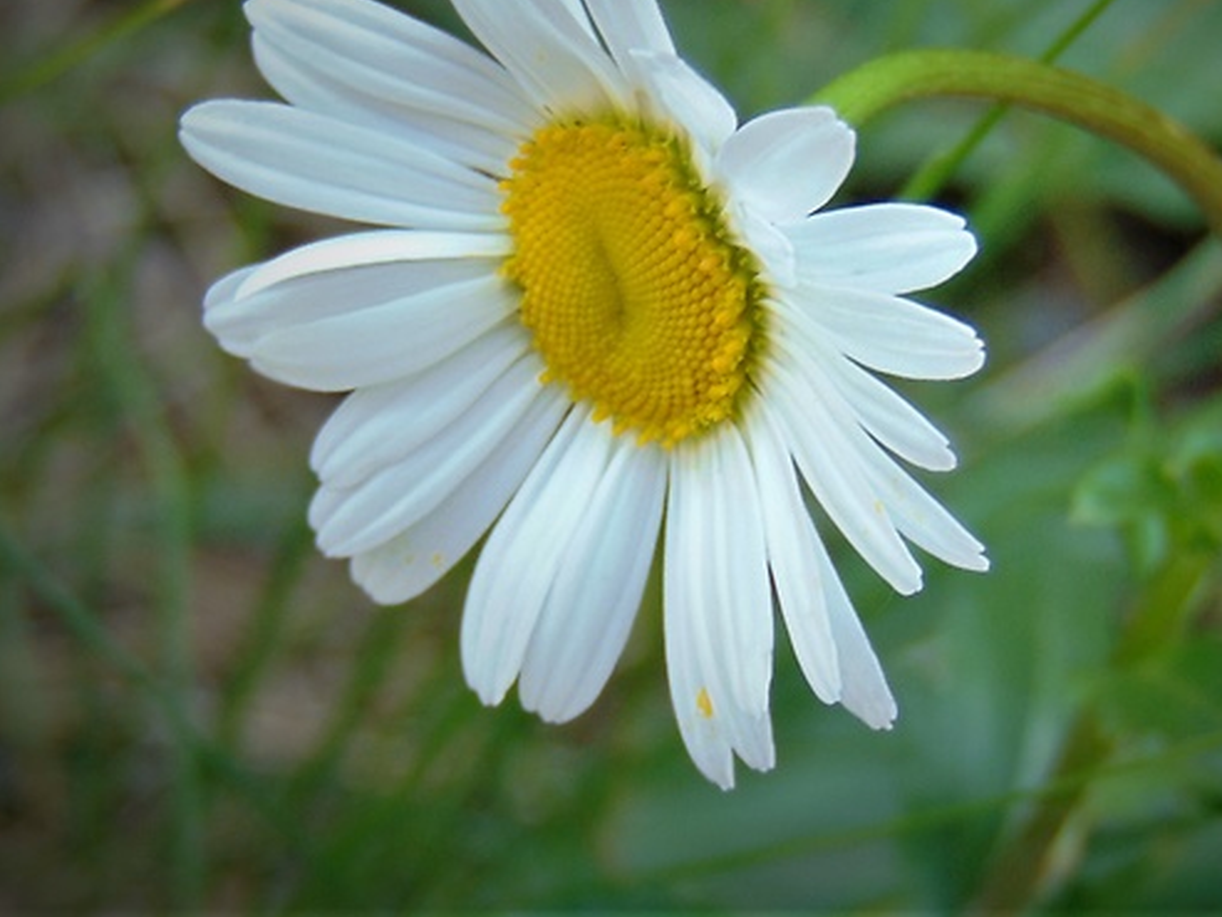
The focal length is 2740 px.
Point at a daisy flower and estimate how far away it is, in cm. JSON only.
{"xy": [583, 315], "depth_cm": 12.4}
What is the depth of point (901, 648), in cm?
16.1
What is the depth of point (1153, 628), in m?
0.133
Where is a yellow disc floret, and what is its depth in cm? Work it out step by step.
Location: (630, 278)
Endpoints: (558, 122), (702, 429)
Apparent span = sqrt((702 - 558)**2 + (429 - 122)**2) = 339 px
Actual span ~ 1.5 cm
Distance = focal length * actual span / apparent span = 2740 * 1.5 / 339 = 12.1 cm
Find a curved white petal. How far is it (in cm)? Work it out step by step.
Location: (705, 628)
Endpoints: (682, 452), (725, 786)
Apparent span = sqrt((725 - 682)**2 + (786 - 452)**2) = 337 px
Actual span ~ 1.4 cm
Distance = focal length * actual span / apparent span = 2740 * 1.4 / 337 = 11.4 cm
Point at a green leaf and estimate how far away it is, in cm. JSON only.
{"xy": [1220, 712], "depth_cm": 12.7}
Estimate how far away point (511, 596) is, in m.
0.122
